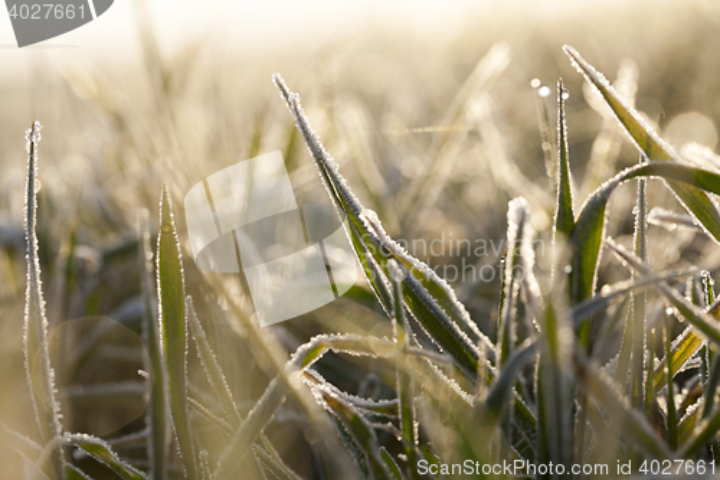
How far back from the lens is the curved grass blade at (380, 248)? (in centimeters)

18.0 cm

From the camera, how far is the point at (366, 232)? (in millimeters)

179 mm

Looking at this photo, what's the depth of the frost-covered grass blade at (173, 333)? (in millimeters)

177 mm

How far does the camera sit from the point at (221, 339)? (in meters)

0.231 m

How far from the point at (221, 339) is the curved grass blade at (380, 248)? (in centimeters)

7.4 cm

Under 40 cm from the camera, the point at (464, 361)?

yes

